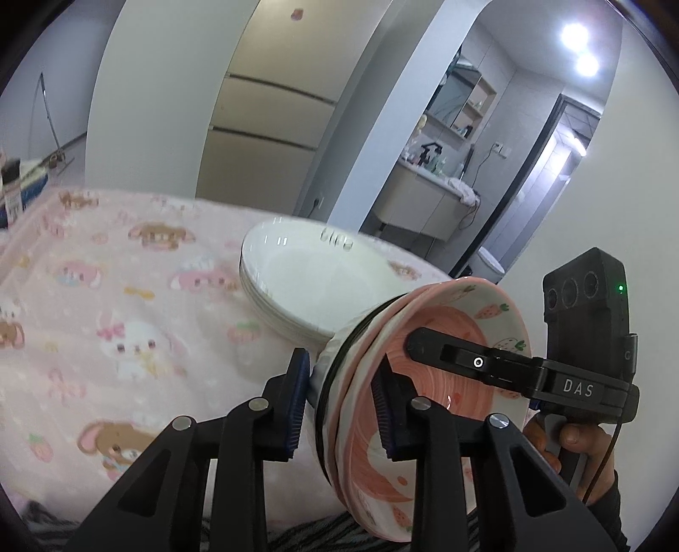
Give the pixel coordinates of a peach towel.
Peach towel not visible
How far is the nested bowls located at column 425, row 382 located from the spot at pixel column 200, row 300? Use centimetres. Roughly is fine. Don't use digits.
Twenty-three centimetres
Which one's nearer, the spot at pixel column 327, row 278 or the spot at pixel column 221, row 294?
The spot at pixel column 221, row 294
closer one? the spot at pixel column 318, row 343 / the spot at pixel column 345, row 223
The spot at pixel column 318, row 343
